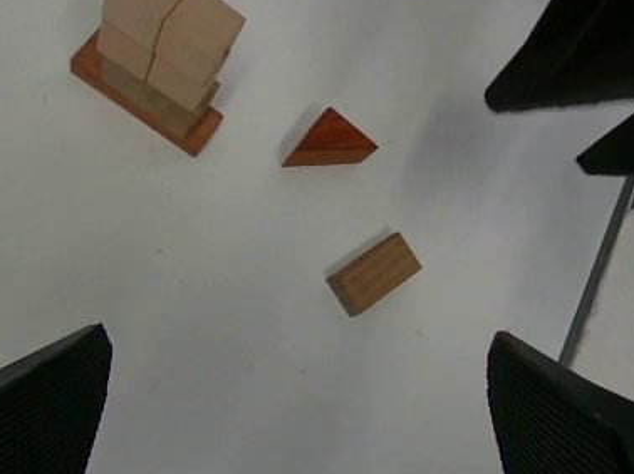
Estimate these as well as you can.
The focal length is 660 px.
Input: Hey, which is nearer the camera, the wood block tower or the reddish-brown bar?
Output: wood block tower
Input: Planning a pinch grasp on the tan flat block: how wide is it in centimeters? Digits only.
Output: 3.0
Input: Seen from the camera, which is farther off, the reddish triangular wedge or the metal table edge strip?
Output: metal table edge strip
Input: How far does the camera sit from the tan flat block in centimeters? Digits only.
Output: 42.4
